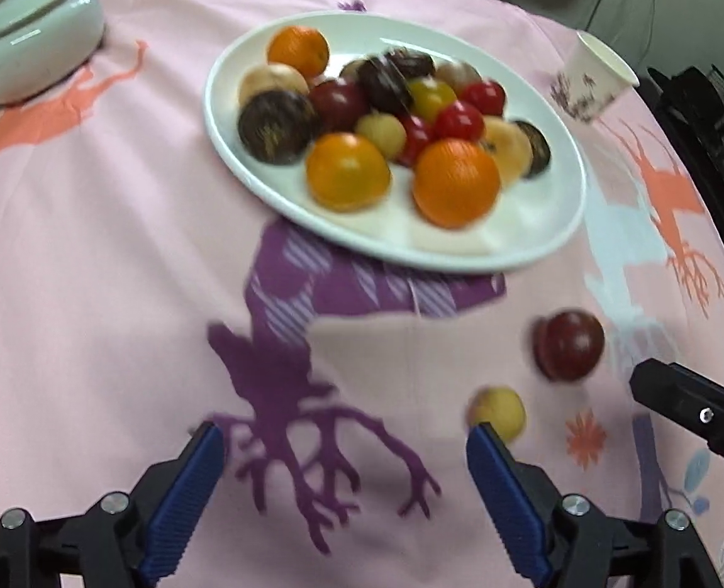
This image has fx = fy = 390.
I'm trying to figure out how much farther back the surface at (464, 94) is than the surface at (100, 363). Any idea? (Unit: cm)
7.5 centimetres
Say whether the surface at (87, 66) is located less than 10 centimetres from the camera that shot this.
No
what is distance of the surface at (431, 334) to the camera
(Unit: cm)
18.9 centimetres
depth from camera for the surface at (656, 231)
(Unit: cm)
27.2 centimetres
